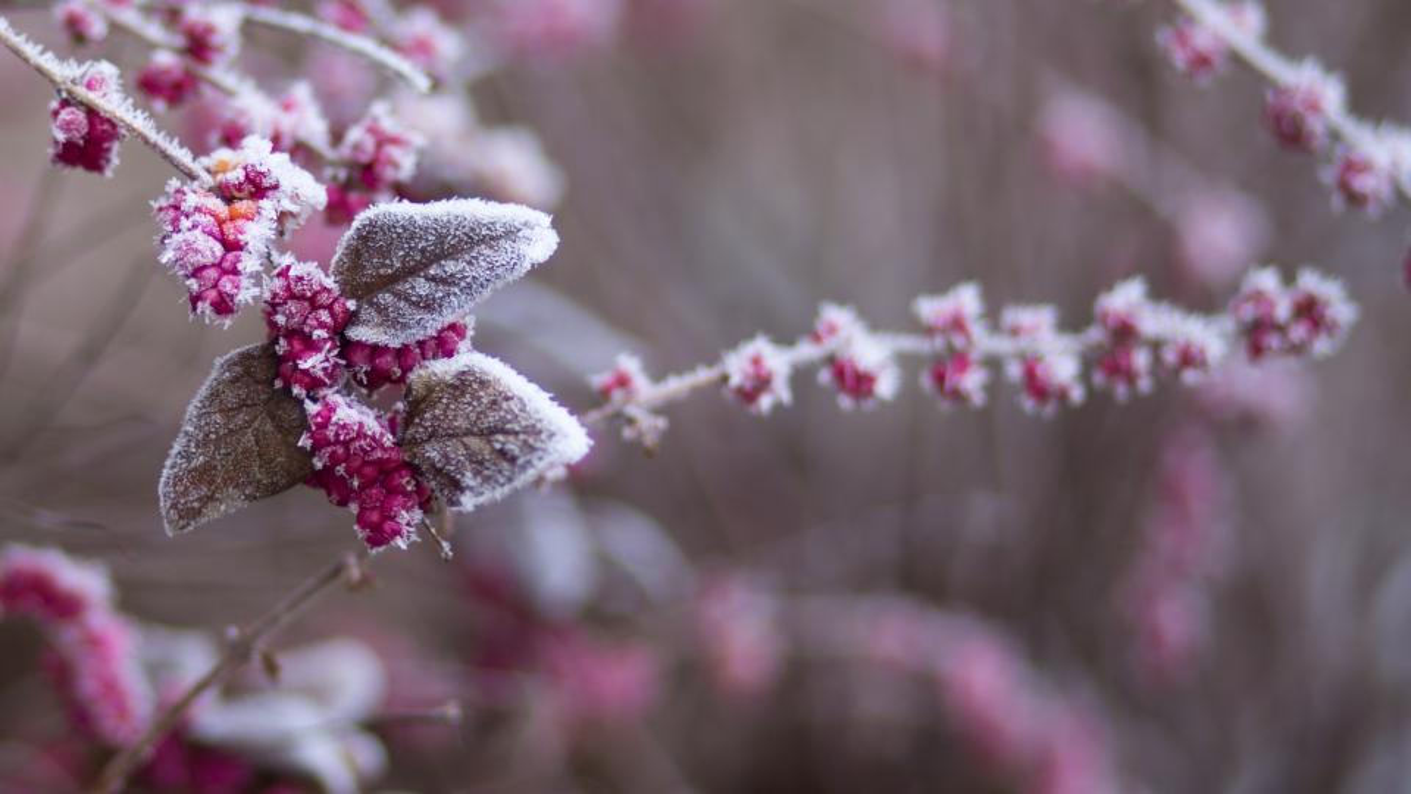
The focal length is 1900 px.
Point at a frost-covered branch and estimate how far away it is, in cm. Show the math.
Pixel: (1011, 344)
Opposite edges: (582, 415), (1352, 315)
Span in pixels = sqrt((1352 - 582)^2 + (415 - 315)^2) = 776 px
Actual span: about 10.8 cm
Depth = focal length * actual span / span in pixels = 1900 * 10.8 / 776 = 26.4 cm
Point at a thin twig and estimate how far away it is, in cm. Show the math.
Pixel: (826, 350)
Opposite edges: (579, 416), (1232, 328)
Span in pixels = sqrt((1232 - 579)^2 + (416 - 328)^2) = 659 px
Actual span: about 8.8 cm
Depth = focal length * actual span / span in pixels = 1900 * 8.8 / 659 = 25.4 cm
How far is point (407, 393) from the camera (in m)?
0.225
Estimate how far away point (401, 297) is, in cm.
21.9
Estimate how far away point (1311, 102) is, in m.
0.268
